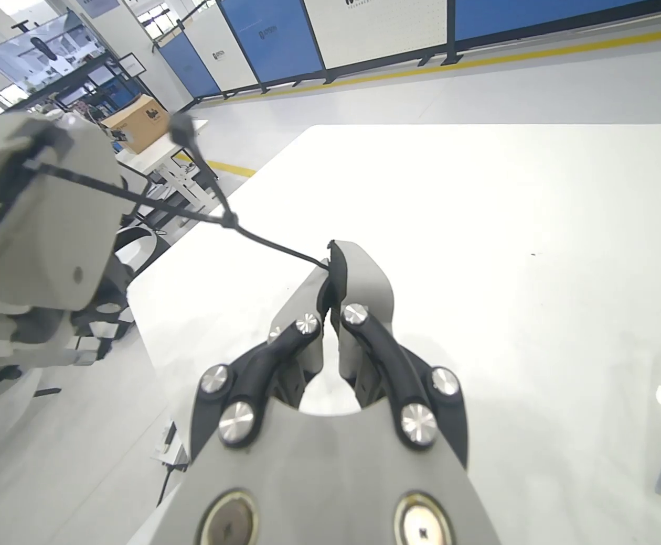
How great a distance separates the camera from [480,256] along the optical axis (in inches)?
9.88

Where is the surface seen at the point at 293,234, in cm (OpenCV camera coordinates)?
(-5.6, -6.3, 38.5)

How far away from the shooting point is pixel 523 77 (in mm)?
1349

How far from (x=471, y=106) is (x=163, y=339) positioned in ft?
6.19

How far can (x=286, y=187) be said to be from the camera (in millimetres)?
472

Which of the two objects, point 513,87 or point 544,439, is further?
point 513,87

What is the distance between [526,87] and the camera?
1.30 meters

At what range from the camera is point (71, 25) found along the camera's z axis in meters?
2.86

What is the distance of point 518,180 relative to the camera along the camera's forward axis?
281 mm

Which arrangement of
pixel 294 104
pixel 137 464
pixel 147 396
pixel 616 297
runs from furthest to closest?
pixel 294 104 > pixel 147 396 > pixel 137 464 > pixel 616 297

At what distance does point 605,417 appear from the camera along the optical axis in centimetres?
16.0

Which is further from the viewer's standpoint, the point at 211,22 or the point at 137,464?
the point at 211,22

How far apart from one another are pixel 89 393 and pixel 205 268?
62.64 inches

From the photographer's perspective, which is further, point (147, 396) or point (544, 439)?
point (147, 396)

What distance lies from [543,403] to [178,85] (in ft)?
18.07

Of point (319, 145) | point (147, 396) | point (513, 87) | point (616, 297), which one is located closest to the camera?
point (616, 297)

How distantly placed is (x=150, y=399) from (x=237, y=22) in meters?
3.82

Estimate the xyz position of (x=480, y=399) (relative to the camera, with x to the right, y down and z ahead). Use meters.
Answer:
(0.121, 0.101, 0.191)

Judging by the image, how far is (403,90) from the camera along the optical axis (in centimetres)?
177.6

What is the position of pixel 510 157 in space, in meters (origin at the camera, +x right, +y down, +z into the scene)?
(0.242, -0.155, 0.305)

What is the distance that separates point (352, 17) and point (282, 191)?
2.60 metres

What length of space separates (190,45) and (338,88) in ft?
8.80

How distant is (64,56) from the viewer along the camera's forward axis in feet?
9.26
